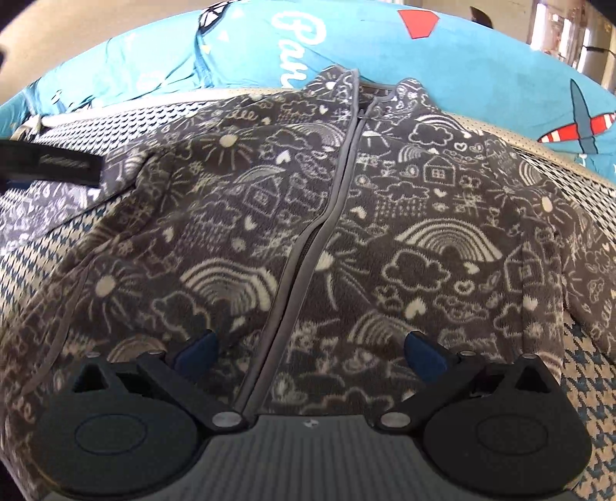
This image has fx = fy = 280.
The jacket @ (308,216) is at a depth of 20.8 centimetres.
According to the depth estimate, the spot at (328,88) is 29.4 centimetres from the camera.
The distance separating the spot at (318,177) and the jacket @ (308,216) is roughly 4.4 centimetres.
